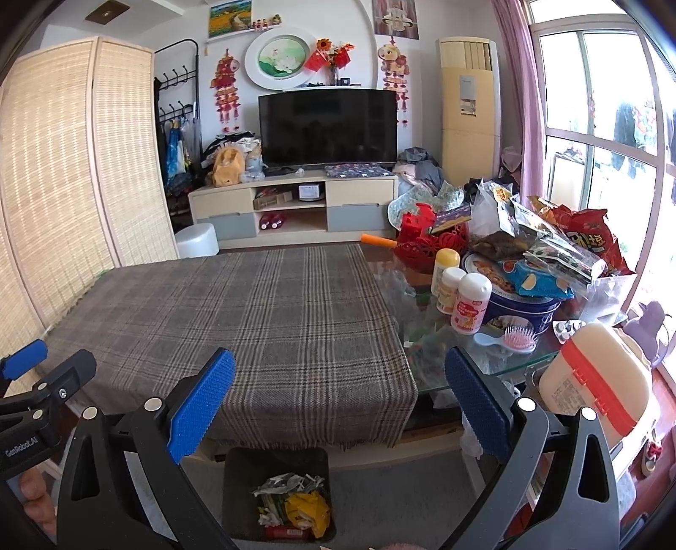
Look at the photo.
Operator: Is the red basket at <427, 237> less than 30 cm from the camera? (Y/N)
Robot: N
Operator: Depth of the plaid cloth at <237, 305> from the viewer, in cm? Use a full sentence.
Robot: From where the picture was taken, the plaid cloth at <237, 305> is about 53.9 cm away.
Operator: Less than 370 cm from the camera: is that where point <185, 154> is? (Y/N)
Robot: Y
